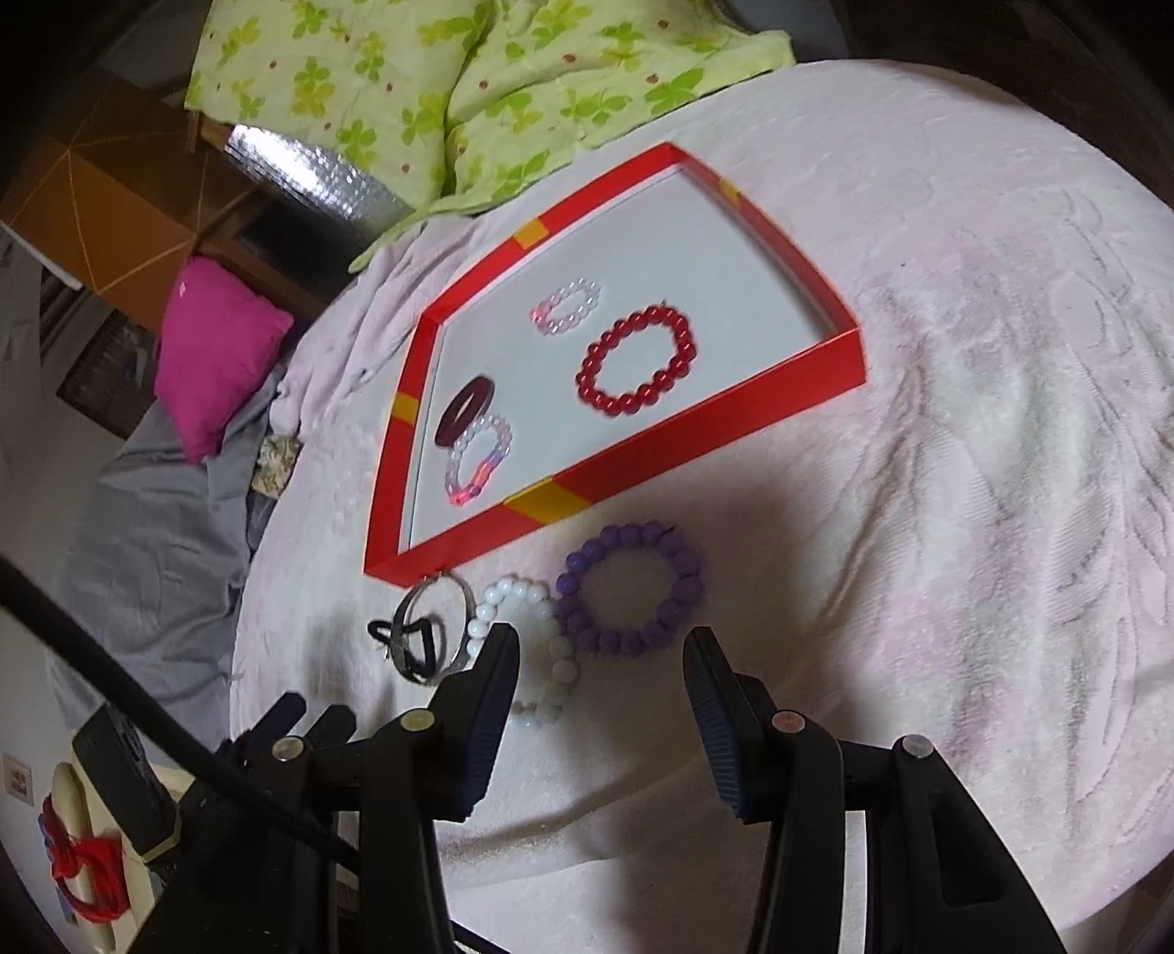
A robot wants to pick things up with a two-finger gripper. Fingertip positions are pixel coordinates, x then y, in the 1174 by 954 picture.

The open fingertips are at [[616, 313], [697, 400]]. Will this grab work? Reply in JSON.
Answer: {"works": true}

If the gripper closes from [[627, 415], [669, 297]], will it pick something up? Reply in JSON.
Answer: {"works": false, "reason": "slips"}

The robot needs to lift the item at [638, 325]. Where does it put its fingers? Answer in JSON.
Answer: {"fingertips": [[596, 332], [685, 409]]}

